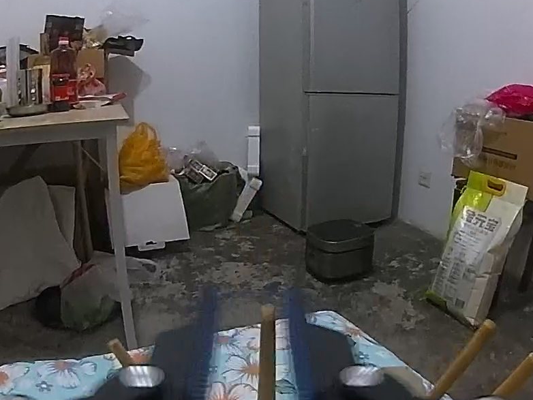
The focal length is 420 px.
If a robot misplaced the dark cooker onto the rice sack's location, which direction in the image fixes it, left or right?
left

Suppose the picture is spun 180°: on which side of the rice sack does the dark cooker land, left or right?
right

